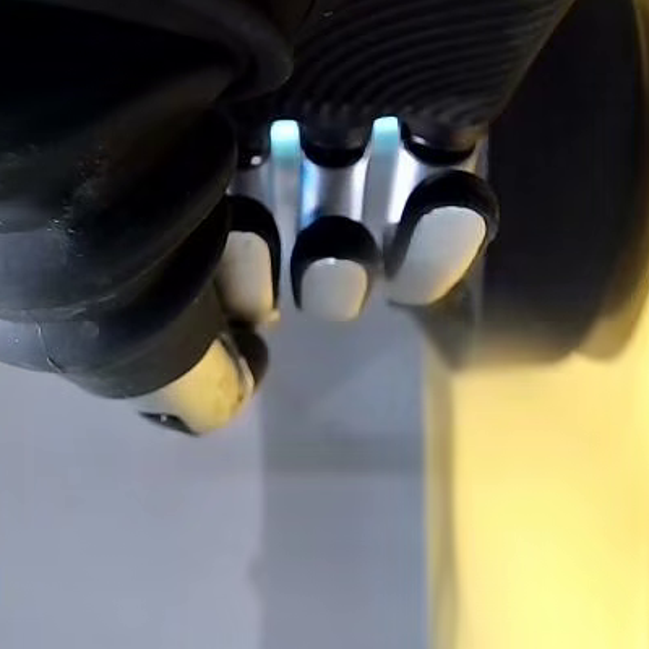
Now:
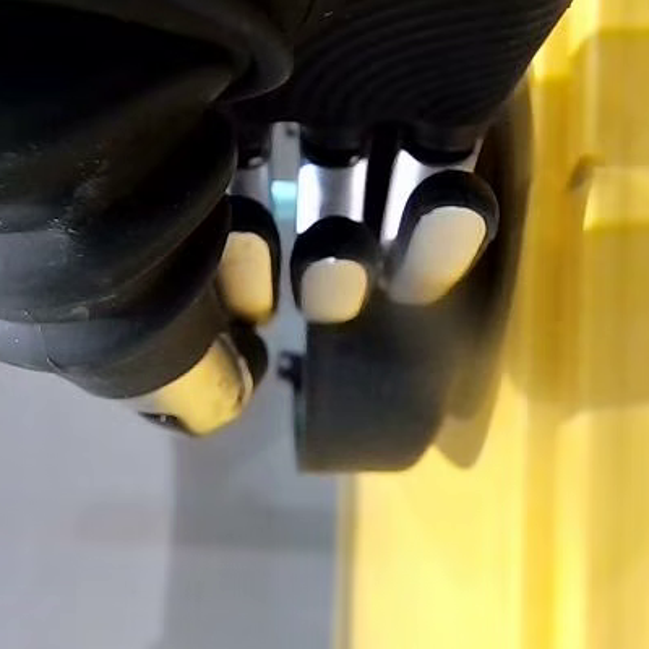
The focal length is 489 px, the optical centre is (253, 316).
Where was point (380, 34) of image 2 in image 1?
on the gripper
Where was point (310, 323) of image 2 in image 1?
on the gripper
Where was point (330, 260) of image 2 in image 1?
moved
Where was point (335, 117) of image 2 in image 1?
on the gripper
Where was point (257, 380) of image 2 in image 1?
on the gripper
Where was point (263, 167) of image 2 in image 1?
on the gripper
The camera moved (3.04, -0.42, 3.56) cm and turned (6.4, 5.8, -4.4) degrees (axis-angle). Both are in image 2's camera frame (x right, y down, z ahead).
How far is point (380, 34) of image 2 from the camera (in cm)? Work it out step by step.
Same point in image 1: it moves with the camera, so can't triangulate
Depth by eye ≈ 7.4 cm
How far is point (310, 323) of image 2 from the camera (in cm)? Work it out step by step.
Same point in image 1: it moves with the camera, so can't triangulate
Depth by eye ≈ 13.9 cm
